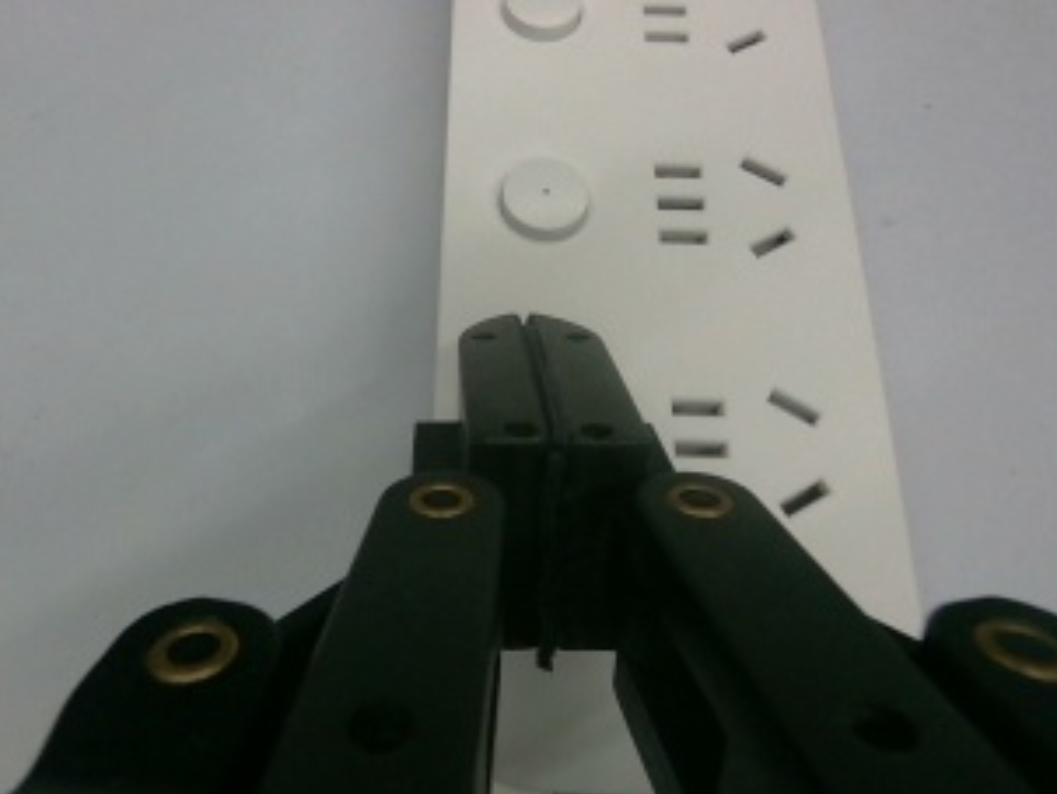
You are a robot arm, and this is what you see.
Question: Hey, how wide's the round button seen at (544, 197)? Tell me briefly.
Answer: Just about 1.5cm.

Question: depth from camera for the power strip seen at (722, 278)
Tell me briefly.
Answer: I'd say 12.4cm.

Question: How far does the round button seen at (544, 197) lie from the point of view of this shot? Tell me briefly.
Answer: Depth: 12.7cm.

